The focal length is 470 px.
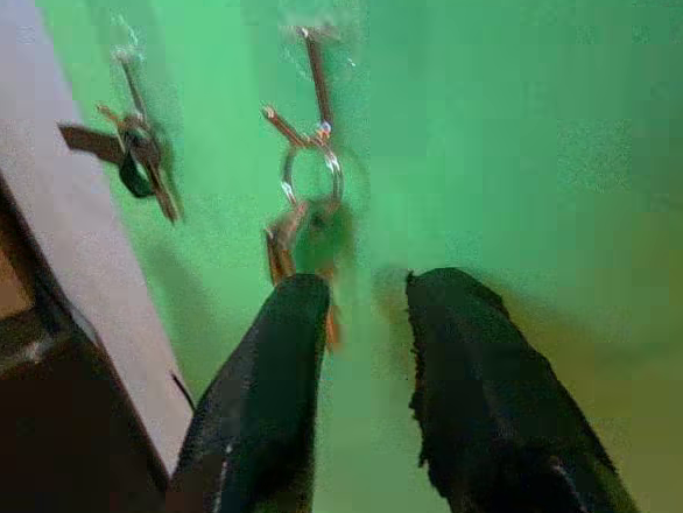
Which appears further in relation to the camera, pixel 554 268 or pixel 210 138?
pixel 210 138

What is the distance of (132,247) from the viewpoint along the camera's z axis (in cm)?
27.6

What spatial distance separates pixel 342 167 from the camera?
0.106 metres

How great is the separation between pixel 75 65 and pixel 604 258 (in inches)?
9.01

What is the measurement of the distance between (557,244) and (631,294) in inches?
0.52

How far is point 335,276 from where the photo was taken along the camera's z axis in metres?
0.127

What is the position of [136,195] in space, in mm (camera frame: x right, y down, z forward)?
(-79, -24, 179)

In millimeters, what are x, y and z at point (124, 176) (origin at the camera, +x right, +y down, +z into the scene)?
(-83, -30, 177)

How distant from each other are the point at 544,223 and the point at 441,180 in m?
0.020

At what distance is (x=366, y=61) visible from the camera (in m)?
0.089

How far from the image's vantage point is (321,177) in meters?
0.113

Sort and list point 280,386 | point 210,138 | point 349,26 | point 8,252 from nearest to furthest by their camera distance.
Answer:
1. point 280,386
2. point 349,26
3. point 210,138
4. point 8,252

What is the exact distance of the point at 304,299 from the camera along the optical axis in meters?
0.085

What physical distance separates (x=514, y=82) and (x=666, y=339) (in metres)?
0.047

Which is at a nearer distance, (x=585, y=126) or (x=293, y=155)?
(x=585, y=126)

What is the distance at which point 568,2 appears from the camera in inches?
2.50

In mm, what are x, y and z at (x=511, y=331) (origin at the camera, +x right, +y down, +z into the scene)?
(28, 12, 79)

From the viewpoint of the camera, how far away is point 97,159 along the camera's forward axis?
251 mm

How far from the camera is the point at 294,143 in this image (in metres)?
0.111

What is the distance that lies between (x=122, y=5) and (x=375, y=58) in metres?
0.110

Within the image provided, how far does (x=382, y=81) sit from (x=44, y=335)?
2.192ft

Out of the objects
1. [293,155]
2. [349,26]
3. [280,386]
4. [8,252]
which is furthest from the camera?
[8,252]

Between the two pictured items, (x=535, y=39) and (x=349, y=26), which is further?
(x=349, y=26)
